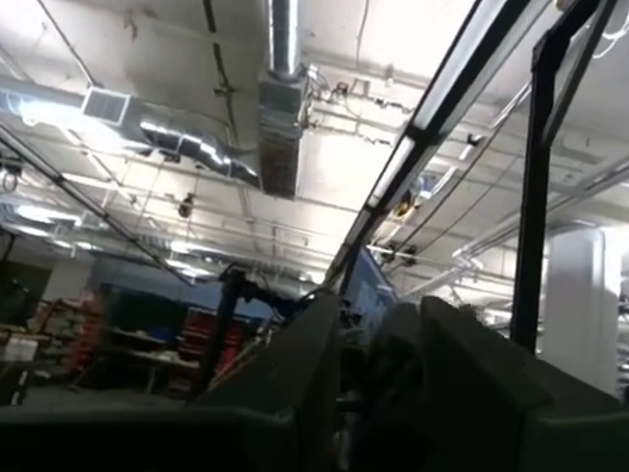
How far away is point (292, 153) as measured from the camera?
9.826 feet

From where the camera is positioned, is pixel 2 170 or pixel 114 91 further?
pixel 2 170

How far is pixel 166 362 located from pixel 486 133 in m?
3.76

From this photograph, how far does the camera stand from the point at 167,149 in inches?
129.92

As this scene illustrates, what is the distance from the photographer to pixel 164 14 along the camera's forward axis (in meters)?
2.61

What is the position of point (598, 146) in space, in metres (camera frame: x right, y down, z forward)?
(1.549, -0.489, 2.370)

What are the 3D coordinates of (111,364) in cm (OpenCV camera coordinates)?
(-196.9, 125.3, 450.7)

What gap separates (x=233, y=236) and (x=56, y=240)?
1785 millimetres

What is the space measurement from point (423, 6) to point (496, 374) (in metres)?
2.34

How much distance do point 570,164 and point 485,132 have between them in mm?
530

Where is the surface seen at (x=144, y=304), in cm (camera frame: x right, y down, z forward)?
(-179.3, 72.9, 491.7)

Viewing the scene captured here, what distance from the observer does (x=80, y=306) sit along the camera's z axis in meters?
4.69

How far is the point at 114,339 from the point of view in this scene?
4.64 metres

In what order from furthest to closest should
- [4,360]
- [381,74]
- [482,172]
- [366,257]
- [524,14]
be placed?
[4,360], [482,172], [381,74], [524,14], [366,257]

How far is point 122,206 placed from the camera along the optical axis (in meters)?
4.94

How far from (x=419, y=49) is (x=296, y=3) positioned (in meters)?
0.70

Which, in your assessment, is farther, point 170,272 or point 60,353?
point 170,272

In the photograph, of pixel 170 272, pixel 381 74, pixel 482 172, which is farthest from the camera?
pixel 170 272

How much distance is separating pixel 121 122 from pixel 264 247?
248.1 cm

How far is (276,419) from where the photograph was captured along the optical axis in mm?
48

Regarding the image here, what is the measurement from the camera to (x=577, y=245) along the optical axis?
300.7 cm

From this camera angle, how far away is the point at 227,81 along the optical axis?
301.6cm

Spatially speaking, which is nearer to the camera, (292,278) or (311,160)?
(311,160)
